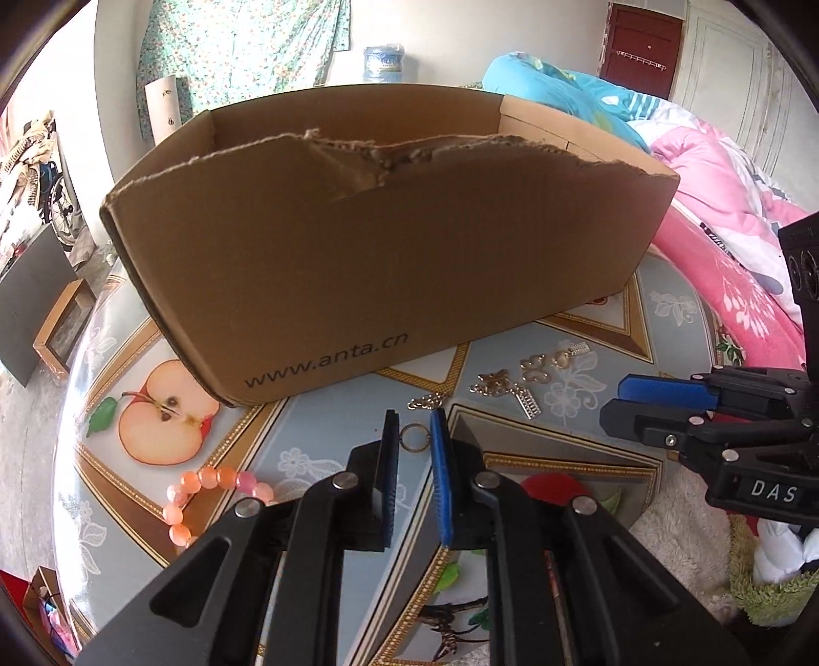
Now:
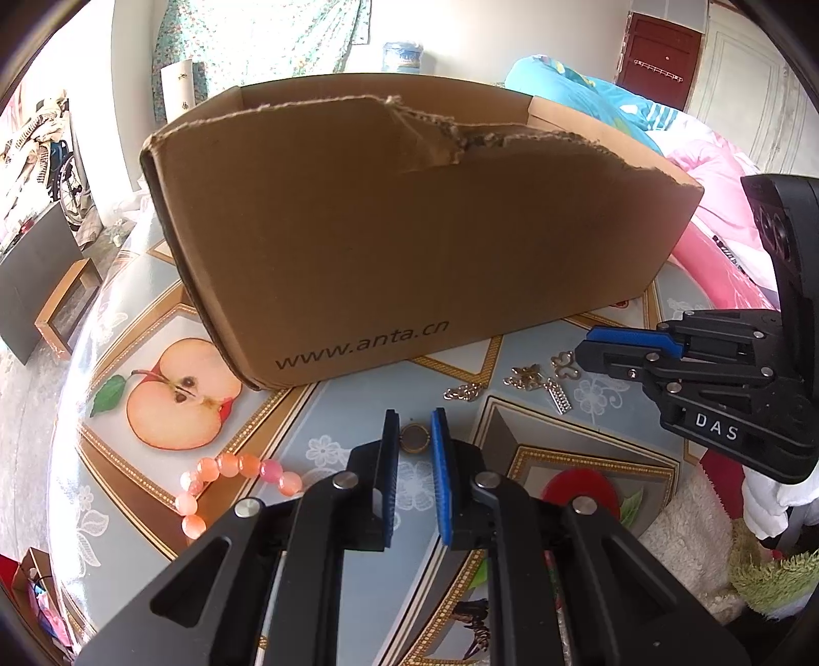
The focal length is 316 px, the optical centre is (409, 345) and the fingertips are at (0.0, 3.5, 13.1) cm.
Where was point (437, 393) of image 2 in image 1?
[401, 404]
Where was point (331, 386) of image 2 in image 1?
[300, 400]
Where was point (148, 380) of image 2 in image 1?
[137, 401]
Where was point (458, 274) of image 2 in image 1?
[410, 287]
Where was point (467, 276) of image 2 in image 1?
[420, 289]
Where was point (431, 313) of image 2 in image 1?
[390, 327]
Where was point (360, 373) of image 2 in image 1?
[327, 387]
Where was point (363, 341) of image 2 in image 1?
[324, 358]
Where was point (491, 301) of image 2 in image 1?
[450, 310]
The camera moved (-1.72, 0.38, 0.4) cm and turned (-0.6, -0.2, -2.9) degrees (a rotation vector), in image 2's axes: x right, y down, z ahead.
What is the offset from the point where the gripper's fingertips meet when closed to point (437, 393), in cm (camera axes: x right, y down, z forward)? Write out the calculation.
Match in image 1: (401, 404)
Lens distortion: small
With the camera's turn undone = (401, 404) rotated by (0.6, 0.2, 2.9) degrees = (399, 400)
Shift in x = 399 - 437 = -38 px
Pixels from centre = 399 - 409 = -10 px
Depth = (focal length * move right - pixels from centre * move ahead) / shift = (316 * (-1.72) - (-10) * 0.4) / (-38) = (-543.52 - (-4)) / (-38) = -539.52 / (-38) = 14.2 cm
Right of the camera = (x - centre x) * depth / focal length = (437 - 409) * 14.2 / 316 = 1.3 cm
Down from the camera = (y - centre y) * depth / focal length = (393 - 345) * 14.2 / 316 = 2.2 cm
From the fingertips = (right, down, depth) - fingertips = (1.3, 2.2, 14.2) - (0.0, 3.5, 13.1) = (1.3, -1.3, 1.1) cm
Would closing now pinch that exact spot? maybe
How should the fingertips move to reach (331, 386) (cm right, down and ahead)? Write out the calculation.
Match in image 1: (300, 400)
Lens distortion: too large to triangulate
Depth ≈ 13.9 cm
Right of the camera = (x - centre x) * depth / focal length = (331 - 409) * 13.9 / 316 = -3.4 cm
Down from the camera = (y - centre y) * depth / focal length = (386 - 345) * 13.9 / 316 = 1.8 cm
From the fingertips = (right, down, depth) - fingertips = (-3.4, 1.8, 13.9) - (0.0, 3.5, 13.1) = (-3.4, -1.7, 0.8) cm
Would closing now pinch that exact spot? maybe
